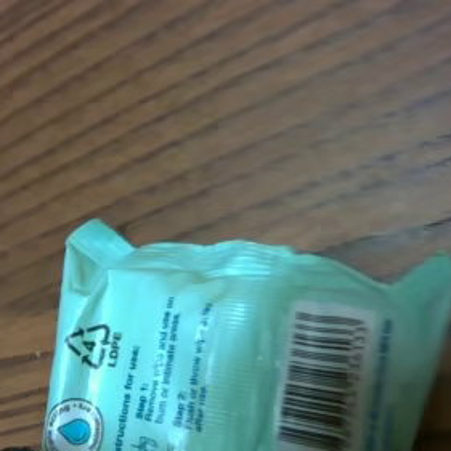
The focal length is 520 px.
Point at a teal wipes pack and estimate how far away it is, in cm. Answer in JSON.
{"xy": [235, 400], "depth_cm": 9.6}
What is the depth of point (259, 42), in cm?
12.4
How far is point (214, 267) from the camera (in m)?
0.110
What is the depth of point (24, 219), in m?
0.137
